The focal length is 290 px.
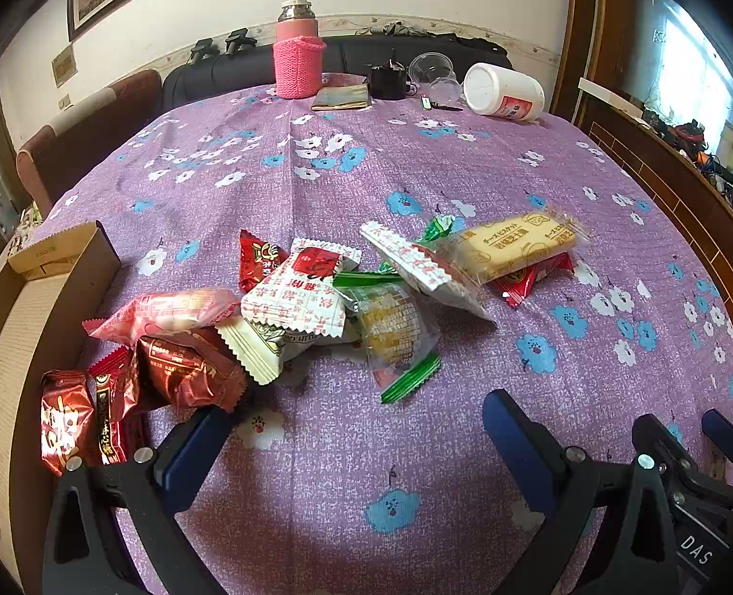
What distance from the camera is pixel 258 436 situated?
3.93 inches

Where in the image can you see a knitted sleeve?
[298,53]

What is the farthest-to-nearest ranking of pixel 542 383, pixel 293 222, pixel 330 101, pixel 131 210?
pixel 330 101
pixel 131 210
pixel 293 222
pixel 542 383

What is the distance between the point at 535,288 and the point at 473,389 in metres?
0.08

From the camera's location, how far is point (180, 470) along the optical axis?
59 mm

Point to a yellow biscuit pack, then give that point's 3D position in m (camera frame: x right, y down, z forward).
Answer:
(514,245), at (0.076, -0.027, 0.134)

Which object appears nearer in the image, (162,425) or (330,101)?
(162,425)

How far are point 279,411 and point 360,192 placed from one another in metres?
0.15

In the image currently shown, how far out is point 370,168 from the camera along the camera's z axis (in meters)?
0.20

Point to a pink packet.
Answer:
(172,312)

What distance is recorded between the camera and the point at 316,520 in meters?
0.08

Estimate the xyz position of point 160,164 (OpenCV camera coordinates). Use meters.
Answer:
(-0.234, -0.155, 0.248)

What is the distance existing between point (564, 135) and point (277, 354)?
516 mm

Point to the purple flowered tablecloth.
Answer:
[343,462]

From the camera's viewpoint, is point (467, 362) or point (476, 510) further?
point (467, 362)

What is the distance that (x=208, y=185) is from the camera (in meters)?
0.21

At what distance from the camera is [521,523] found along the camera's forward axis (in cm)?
7.6

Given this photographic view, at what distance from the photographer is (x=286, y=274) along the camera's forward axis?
0.11m

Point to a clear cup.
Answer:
[434,77]

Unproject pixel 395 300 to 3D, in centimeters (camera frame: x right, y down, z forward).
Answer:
(1.0, 0.1, 10.7)

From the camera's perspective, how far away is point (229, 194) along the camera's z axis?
0.637 ft

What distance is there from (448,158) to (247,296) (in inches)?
8.66

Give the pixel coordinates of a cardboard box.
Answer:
(24,329)
